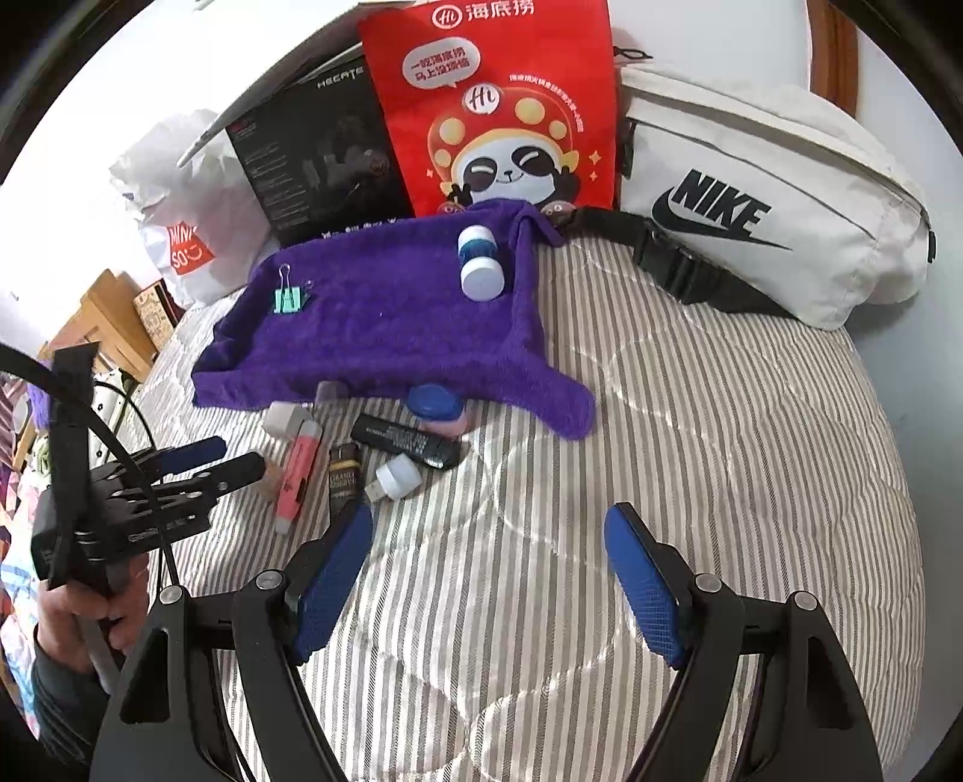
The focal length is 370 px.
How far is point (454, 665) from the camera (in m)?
0.161
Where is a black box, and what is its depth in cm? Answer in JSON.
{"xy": [316, 153], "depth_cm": 31.8}
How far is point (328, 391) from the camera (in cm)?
25.5
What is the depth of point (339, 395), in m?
0.261
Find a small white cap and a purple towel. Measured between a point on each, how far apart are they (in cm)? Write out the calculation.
Small white cap: at (483, 281), depth: about 29.1 cm
Purple towel: at (389, 321), depth: about 31.6 cm
Difference across the image: about 8.8 cm
Depth difference = 31.6 - 29.1 = 2.5 cm
Distance = sqrt(difference across the image^2 + depth difference^2) = sqrt(8.8^2 + 2.5^2) = 9.1 cm
